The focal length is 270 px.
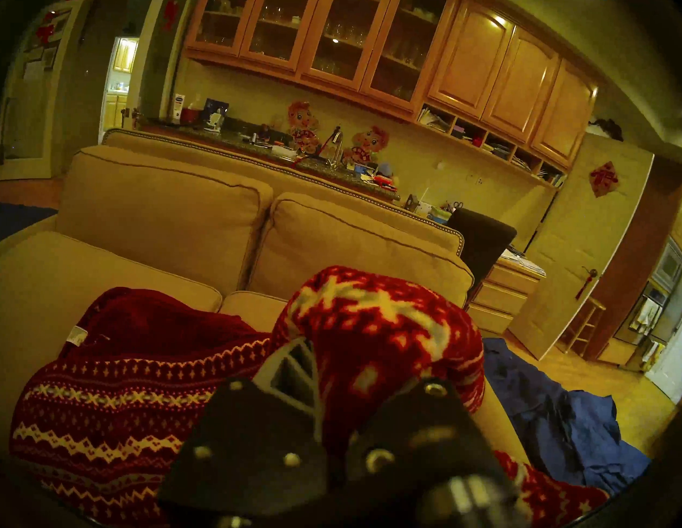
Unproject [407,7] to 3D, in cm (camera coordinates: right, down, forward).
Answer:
(44.9, -170.3, 144.4)

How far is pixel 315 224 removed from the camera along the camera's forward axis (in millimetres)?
705

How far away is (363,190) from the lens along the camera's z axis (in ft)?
5.046

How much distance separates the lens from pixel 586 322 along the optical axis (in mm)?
2291

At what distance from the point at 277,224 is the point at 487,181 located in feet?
6.928

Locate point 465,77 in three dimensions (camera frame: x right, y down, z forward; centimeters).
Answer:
(85.1, -126.4, 159.9)

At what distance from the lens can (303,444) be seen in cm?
6.2

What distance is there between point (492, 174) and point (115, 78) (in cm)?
480.2

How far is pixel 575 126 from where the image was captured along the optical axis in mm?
1699

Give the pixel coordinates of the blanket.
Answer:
(367, 319)

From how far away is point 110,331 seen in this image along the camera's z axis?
35.8 cm

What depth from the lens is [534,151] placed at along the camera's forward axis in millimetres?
1785

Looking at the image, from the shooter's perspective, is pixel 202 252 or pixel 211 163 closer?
pixel 202 252

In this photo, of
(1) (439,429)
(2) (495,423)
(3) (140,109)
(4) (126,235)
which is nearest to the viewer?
(1) (439,429)

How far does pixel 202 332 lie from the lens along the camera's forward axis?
0.409 m

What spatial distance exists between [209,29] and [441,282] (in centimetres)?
222.2

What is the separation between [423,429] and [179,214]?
737 millimetres

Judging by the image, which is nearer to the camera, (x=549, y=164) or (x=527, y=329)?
(x=549, y=164)
